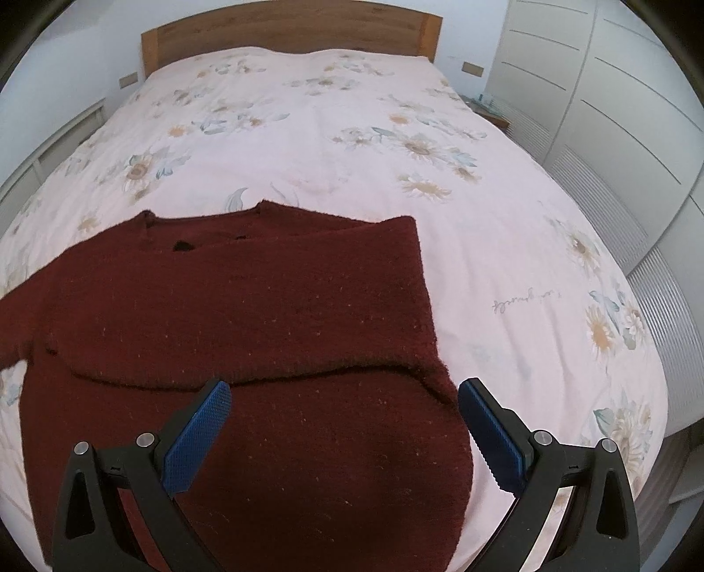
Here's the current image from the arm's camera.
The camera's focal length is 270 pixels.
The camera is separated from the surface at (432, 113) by 0.666 metres.
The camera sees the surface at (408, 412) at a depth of 0.197 metres.
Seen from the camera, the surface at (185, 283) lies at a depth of 0.228 metres.
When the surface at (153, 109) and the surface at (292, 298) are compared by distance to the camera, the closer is the surface at (292, 298).
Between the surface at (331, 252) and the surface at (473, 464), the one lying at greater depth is the surface at (331, 252).
